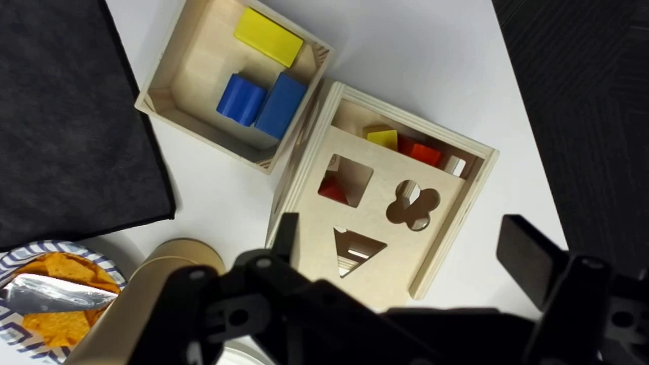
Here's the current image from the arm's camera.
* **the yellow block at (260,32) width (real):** 29 mm
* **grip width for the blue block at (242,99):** 36 mm
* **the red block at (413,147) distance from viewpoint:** 356 mm
